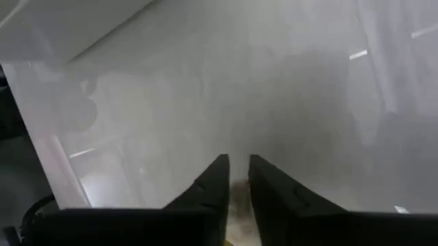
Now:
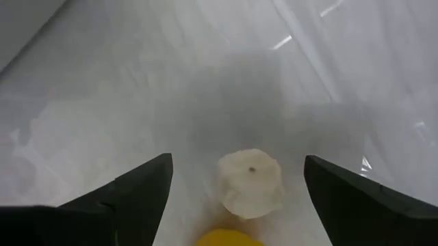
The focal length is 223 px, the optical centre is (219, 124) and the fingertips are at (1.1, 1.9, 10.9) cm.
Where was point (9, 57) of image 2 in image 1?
[99, 35]
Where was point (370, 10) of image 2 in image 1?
out of view
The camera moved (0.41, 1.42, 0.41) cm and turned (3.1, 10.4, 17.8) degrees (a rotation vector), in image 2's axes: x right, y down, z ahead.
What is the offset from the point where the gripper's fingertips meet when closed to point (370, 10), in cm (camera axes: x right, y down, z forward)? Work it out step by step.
Same point in image 1: out of view, so can't triangulate
Estimated depth ≈ 9.5 cm
Right of the camera = (x - centre x) × depth / focal length = (370 - 219) × 9.5 / 223 = 6.4 cm
Down from the camera = (y - centre y) × depth / focal length = (10 - 124) × 9.5 / 223 = -4.9 cm
Offset = (right, down, depth) - fingertips = (6.4, -4.9, 9.5) - (1.1, 1.9, 10.9) = (5.3, -6.8, -1.4) cm
Between the fingers? no
